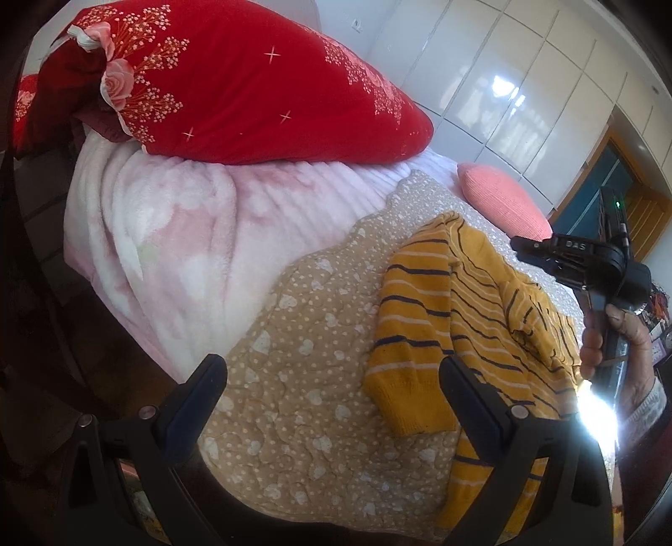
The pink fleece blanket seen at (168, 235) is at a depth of 0.206 meters.
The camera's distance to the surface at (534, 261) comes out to 0.240 meters.
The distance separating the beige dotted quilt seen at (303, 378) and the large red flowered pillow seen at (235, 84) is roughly 0.314 meters.
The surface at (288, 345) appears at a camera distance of 0.187 meters.
